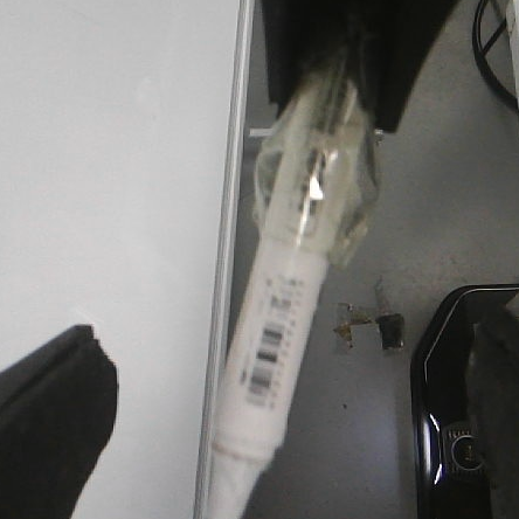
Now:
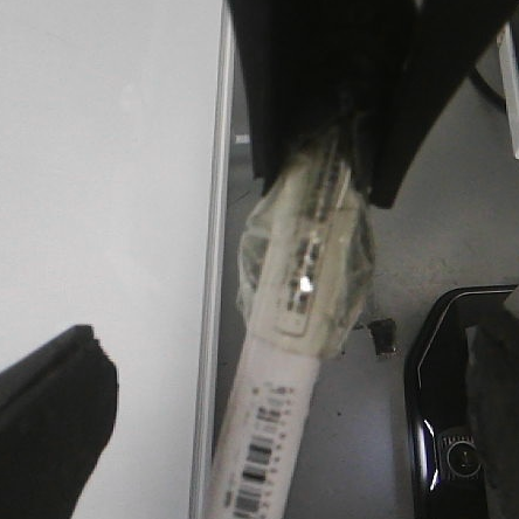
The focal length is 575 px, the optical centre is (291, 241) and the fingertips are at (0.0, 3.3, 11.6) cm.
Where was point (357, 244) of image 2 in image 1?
[363, 163]
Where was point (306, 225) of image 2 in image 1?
[317, 136]
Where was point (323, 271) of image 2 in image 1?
[331, 179]
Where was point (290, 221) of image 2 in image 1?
[302, 133]
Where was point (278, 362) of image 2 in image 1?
[290, 258]
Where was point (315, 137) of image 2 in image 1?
[325, 55]
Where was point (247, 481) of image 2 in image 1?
[260, 360]
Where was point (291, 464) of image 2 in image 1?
[298, 356]
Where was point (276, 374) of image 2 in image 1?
[287, 268]
